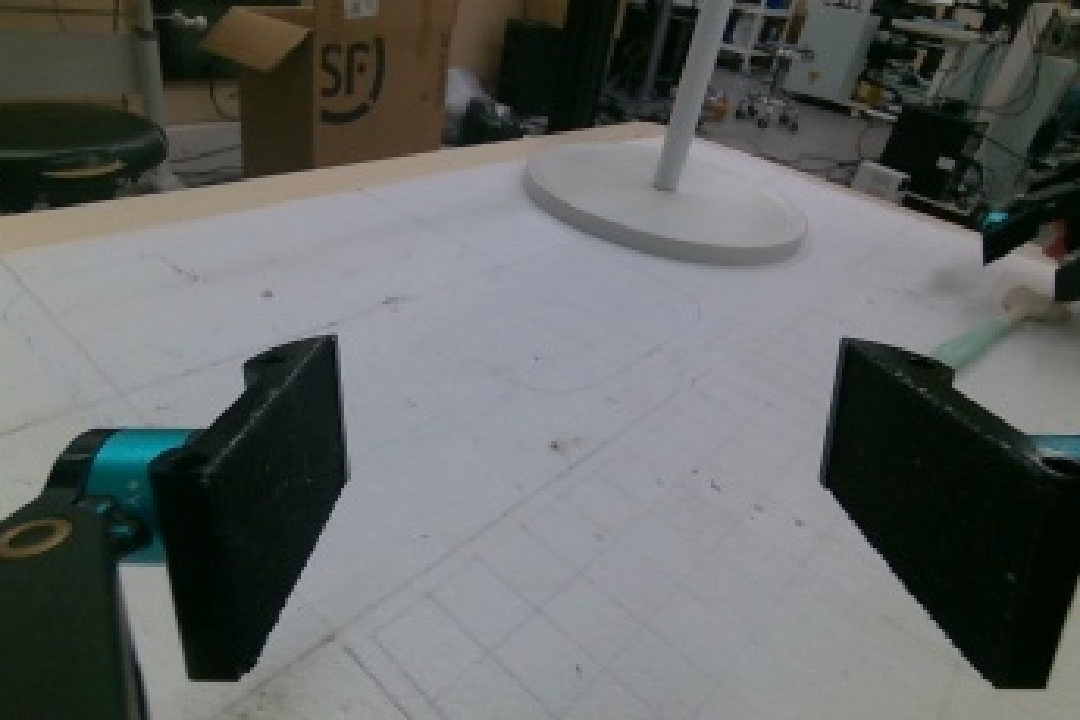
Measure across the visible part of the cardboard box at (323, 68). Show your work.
Actual span ~ 60.3 cm
Endpoints: (238, 81), (448, 49)
Span in pixels = sqrt((448 - 238)**2 + (81 - 49)**2) = 212 px
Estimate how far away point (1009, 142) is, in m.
3.022
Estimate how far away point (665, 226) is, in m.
0.440
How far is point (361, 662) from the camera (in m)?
0.167
